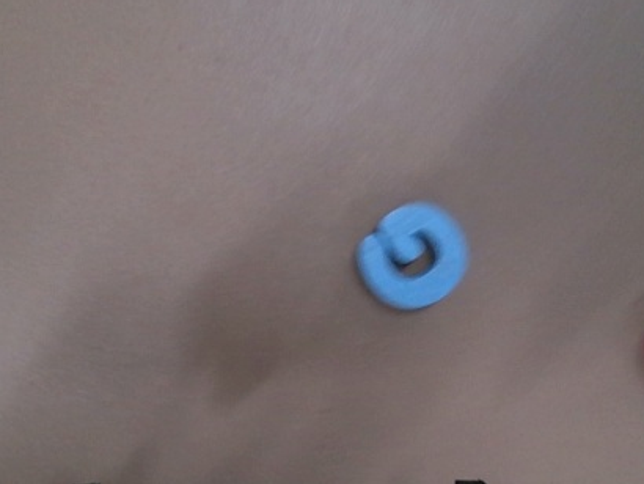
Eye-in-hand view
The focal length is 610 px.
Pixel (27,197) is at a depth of 0.19 m.
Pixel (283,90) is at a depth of 0.19 m.
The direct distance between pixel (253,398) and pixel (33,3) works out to 0.14 m.
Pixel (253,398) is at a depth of 0.20 m.
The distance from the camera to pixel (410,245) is 0.19 m.
